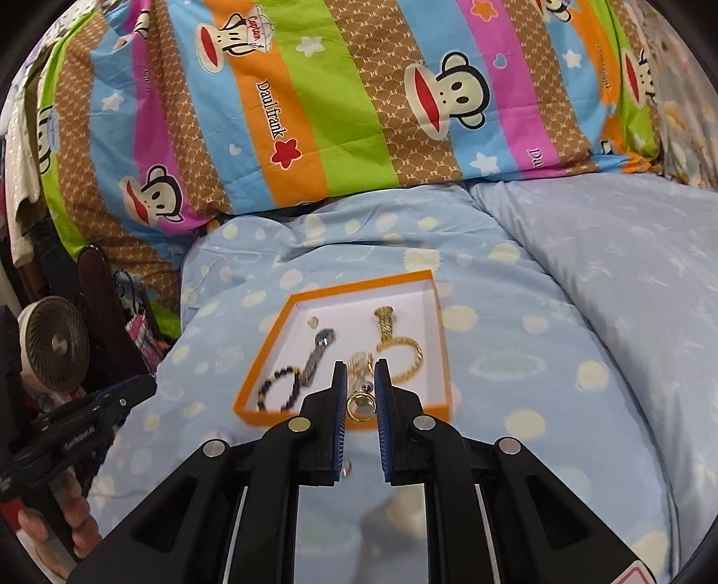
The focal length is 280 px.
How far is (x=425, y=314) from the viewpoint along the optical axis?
1.077ft

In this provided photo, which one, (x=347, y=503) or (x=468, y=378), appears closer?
(x=347, y=503)

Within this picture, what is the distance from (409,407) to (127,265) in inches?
31.67

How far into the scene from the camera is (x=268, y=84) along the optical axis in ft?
1.484

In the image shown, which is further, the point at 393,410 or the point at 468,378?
the point at 468,378

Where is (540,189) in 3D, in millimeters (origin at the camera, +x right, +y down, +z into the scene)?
(384, -242, 469)

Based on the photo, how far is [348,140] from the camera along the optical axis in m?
0.525

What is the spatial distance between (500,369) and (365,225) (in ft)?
1.305

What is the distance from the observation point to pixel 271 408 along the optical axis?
0.900 feet

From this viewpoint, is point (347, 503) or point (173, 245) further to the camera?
point (173, 245)

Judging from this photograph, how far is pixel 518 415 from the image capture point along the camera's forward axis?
187mm

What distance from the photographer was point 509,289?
12.32 inches

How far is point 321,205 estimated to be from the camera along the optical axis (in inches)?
24.63

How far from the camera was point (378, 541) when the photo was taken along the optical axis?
140 mm

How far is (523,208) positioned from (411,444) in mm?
485

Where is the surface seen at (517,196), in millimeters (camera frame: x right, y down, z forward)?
(312, -211, 460)

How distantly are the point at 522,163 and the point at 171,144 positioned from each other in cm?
89.0
